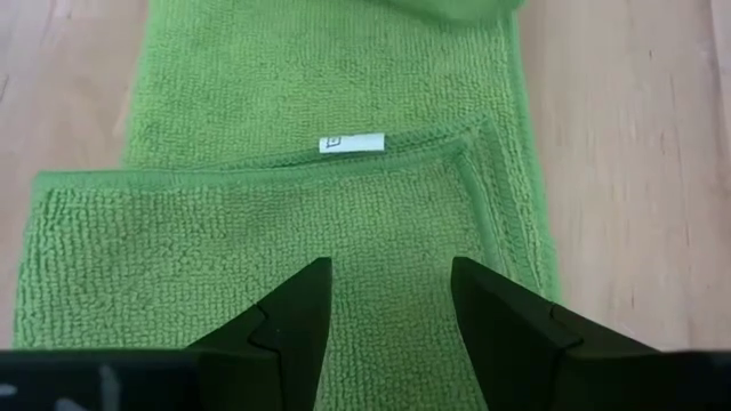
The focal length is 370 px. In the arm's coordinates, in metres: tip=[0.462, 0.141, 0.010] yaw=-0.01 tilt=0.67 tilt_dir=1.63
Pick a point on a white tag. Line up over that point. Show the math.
White tag: pixel (351, 144)
Spot straight below the gripper: (398, 274)
Offset right in the picture ~ -0.015 m
Offset up in the picture ~ 0.044 m
Picture right, in the arm's axes = (cos(yaw), sin(yaw)) = (cos(-0.01), sin(-0.01)) = (1.000, -0.010)
Picture up, in the arm's axes = (-sin(yaw), cos(yaw)) = (0.010, 1.000)
Move = offset right * picture right + offset up * picture up = -0.015 * (1.000, -0.010) + 0.044 * (0.010, 1.000) = (-0.015, 0.044) m
Target = tip + move = (0.462, 0.141) + (-0.015, 0.044) = (0.447, 0.185) m
Distance to move = sqrt((-0.015)**2 + 0.044**2) = 0.046 m
Lined up before moving (within 0.02 m)? 0.046 >= 0.02, so no
